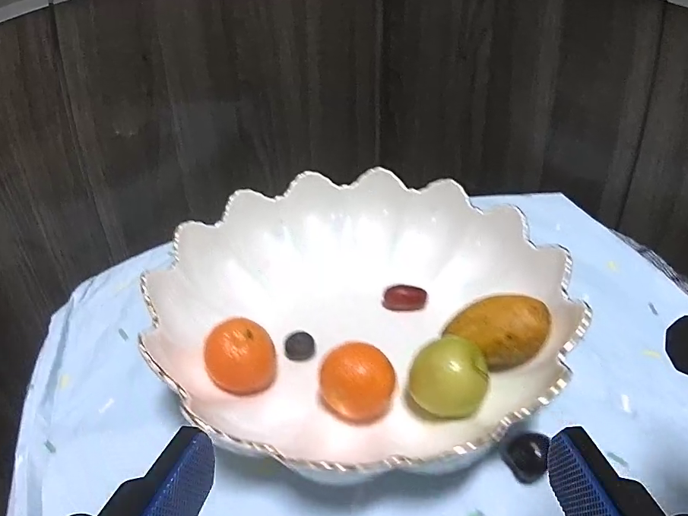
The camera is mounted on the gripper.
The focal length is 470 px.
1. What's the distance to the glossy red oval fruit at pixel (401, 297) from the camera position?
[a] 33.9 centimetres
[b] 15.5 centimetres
a
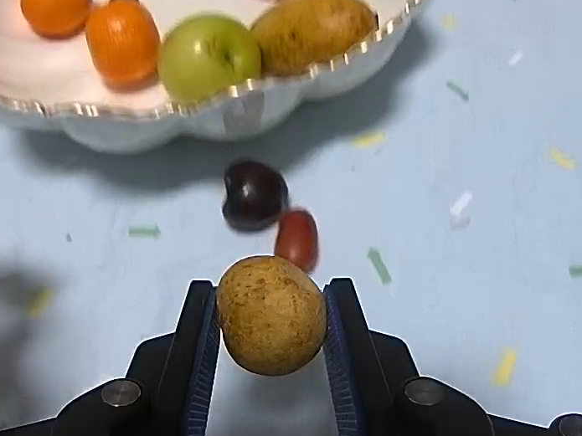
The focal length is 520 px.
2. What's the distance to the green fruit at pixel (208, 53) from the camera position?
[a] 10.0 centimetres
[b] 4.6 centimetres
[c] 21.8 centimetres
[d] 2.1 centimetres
c
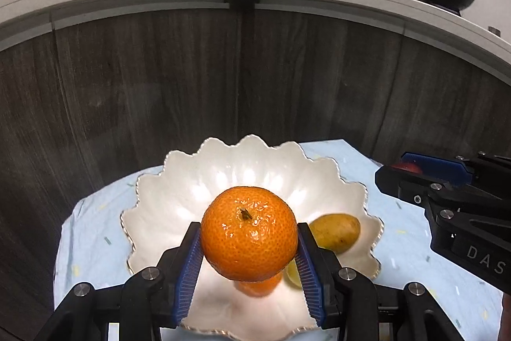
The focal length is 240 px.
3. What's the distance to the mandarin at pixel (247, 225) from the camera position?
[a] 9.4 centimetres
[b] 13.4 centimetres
a
